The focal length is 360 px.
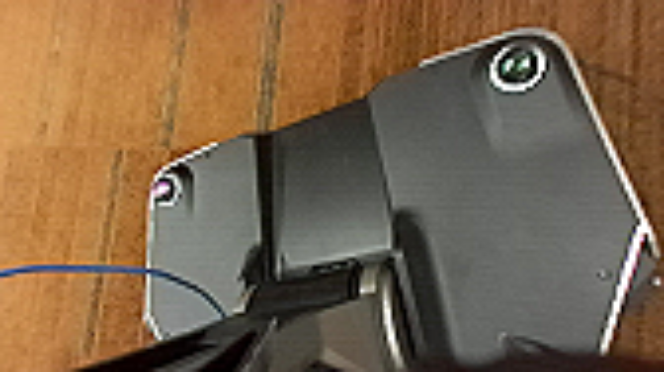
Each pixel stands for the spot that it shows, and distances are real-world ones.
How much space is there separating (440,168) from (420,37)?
1.423 feet

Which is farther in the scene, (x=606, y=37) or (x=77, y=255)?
(x=77, y=255)

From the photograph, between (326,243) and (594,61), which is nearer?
(326,243)

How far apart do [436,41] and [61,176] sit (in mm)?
1176

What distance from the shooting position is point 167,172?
601mm

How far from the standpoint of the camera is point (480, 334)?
35.8cm

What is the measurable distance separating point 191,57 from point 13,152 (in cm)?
75.5

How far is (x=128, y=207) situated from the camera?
1.022 metres

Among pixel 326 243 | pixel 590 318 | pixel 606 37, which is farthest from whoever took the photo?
pixel 606 37

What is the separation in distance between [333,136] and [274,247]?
185 millimetres

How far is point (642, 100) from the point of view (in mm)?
569

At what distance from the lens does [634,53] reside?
581 millimetres

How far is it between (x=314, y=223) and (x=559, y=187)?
29.6 centimetres

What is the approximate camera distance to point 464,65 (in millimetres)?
431

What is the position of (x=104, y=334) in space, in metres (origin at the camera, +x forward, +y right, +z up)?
(1.012, -0.645, -0.423)

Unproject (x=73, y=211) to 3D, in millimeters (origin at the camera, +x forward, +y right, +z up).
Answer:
(1084, -787, -78)

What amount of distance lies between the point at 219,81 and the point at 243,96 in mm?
91

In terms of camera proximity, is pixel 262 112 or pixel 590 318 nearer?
pixel 590 318

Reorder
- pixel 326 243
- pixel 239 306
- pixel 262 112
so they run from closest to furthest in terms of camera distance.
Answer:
pixel 239 306 < pixel 326 243 < pixel 262 112

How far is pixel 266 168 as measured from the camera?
1.804 ft

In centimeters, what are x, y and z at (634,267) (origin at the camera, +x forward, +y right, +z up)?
(32.4, 27.5, -7.4)

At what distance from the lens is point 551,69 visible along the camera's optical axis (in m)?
0.389

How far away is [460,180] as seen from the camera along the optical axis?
404 mm
